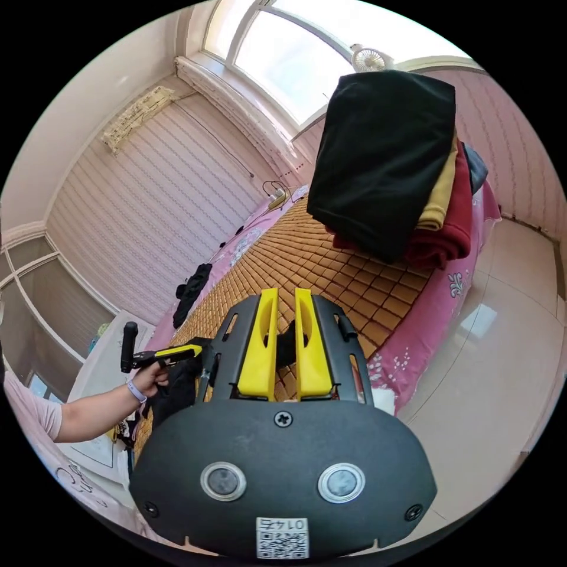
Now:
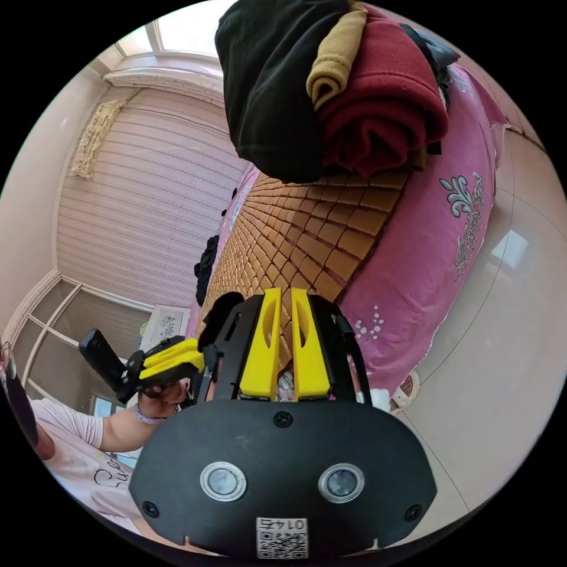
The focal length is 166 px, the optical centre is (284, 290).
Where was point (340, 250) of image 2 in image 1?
[385, 309]
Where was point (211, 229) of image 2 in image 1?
[203, 256]
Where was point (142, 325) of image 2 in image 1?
[102, 325]
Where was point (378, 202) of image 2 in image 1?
[413, 283]
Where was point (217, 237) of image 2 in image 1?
[210, 265]
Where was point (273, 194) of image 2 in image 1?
[302, 248]
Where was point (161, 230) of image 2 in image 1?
[156, 237]
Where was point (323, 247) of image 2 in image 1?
[369, 305]
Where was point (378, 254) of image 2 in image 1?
[411, 315]
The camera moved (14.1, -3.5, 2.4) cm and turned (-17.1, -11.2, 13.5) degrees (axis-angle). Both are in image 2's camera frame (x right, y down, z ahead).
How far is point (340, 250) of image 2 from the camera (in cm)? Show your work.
Same point in image 1: (385, 309)
Lens distortion: too large to triangulate
Depth by eye ≈ 17.5 cm
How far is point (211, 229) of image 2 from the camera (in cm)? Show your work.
Same point in image 1: (203, 256)
Lens distortion: too large to triangulate
Depth by eye ≈ 198.3 cm
